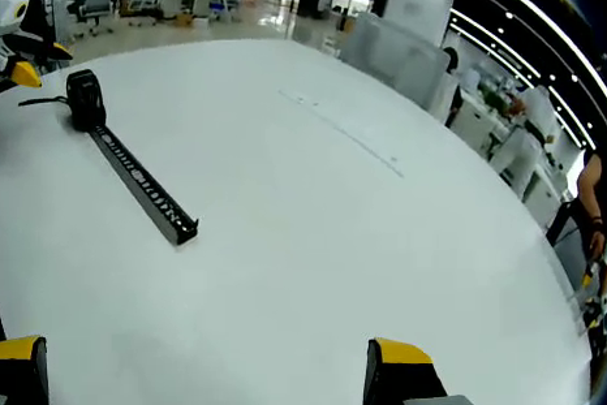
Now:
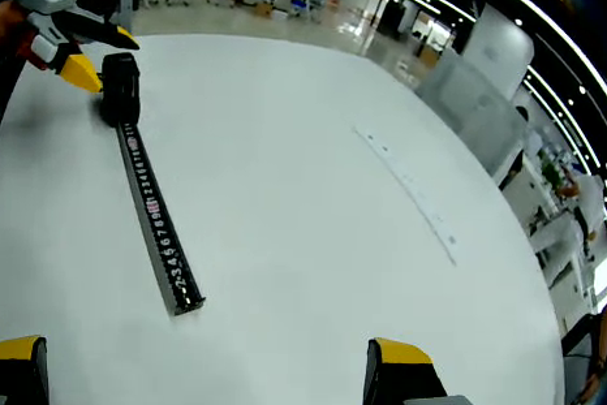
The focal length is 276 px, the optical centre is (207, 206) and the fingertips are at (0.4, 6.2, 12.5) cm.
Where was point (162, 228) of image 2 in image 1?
[152, 191]
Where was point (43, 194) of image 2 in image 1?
[40, 191]
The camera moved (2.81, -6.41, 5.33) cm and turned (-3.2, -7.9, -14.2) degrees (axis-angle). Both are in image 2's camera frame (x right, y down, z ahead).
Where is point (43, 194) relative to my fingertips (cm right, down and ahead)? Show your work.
In image 1: (40, 191)
Lens distortion: significant, but it mostly cancels in the depth
Without the rotation = (40, 191) rotated by (3.2, 7.9, 14.2) degrees = (97, 143)
Shift in x = 97 − 43 = 54 px
Pixels from centre = 97 − 207 = -110 px
Depth = (focal length × move right − pixels from centre × move ahead) ÷ shift = (276 × 2.81 − (-110) × 5.33) ÷ 54 = (775.56 − (-586.3)) ÷ 54 = 1361.86 ÷ 54 = 25.2 cm
Right of the camera ≈ -17.1 cm
Down from the camera ≈ -1.2 cm
From the fingertips = (right, down, depth) − fingertips = (-17.1, -1.2, 25.2) − (0.4, 6.2, 12.5) = (-17.5, -7.4, 12.7) cm
Between the fingers? no
